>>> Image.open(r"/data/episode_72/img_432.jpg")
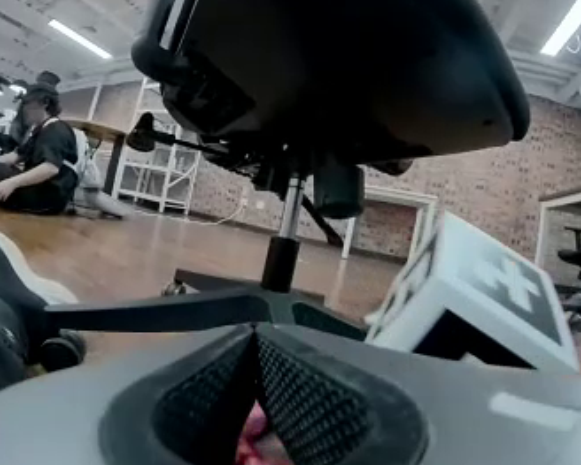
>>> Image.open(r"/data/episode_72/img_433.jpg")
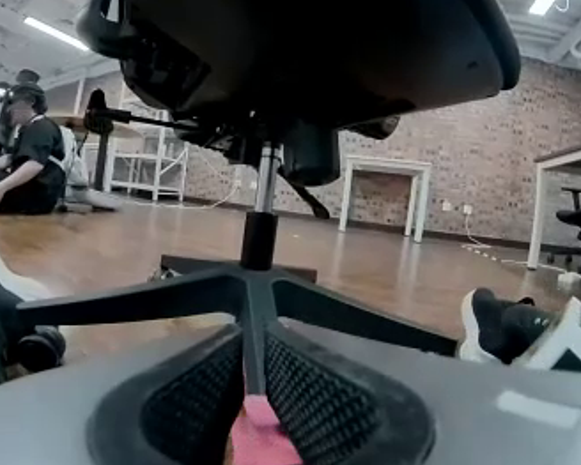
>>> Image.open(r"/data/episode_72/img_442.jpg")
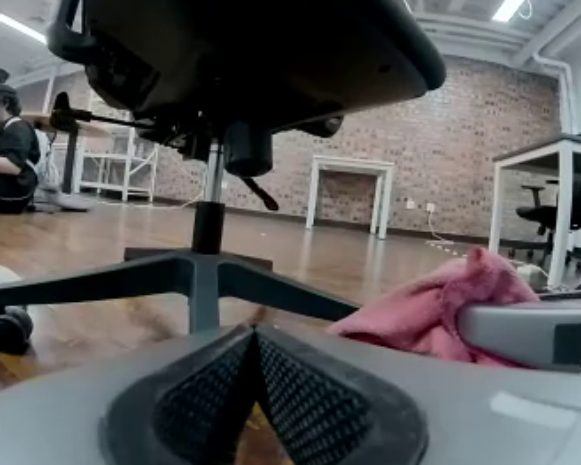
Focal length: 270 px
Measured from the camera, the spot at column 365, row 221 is 10 feet away.
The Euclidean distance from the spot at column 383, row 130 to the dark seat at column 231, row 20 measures 11 feet.
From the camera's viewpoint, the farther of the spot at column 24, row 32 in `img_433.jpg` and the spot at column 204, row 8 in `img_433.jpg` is the spot at column 24, row 32 in `img_433.jpg`.
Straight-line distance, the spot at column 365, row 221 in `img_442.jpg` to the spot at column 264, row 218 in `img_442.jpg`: 4 feet.
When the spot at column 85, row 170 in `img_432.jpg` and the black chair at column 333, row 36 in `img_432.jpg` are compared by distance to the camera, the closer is the black chair at column 333, row 36 in `img_432.jpg`.
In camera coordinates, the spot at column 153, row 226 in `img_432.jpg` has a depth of 6 feet.
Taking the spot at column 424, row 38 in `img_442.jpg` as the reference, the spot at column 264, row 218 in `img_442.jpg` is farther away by 10 feet.
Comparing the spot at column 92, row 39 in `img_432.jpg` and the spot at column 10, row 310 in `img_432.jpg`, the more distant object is the spot at column 92, row 39 in `img_432.jpg`.
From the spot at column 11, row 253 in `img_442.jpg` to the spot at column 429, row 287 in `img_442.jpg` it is 3 feet.
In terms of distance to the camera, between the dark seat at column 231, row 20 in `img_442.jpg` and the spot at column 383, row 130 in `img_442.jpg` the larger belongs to the spot at column 383, row 130 in `img_442.jpg`.
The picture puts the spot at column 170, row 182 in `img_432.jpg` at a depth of 11 feet.
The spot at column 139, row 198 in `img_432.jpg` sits 11 feet from the camera.
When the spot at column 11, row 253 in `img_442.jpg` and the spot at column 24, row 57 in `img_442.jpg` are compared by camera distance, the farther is the spot at column 24, row 57 in `img_442.jpg`.
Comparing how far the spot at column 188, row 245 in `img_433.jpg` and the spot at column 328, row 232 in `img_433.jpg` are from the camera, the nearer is the spot at column 188, row 245 in `img_433.jpg`.
